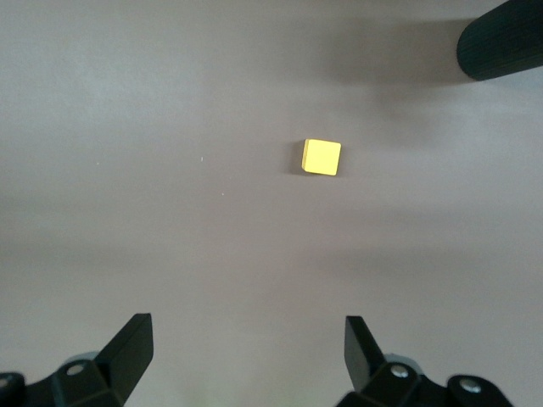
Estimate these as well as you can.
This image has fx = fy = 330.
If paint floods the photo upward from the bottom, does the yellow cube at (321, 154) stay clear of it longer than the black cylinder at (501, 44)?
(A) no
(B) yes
(A) no
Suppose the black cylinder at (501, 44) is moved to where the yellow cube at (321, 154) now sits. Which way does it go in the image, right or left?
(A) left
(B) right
(A) left
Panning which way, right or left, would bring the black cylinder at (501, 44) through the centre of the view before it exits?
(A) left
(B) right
(B) right
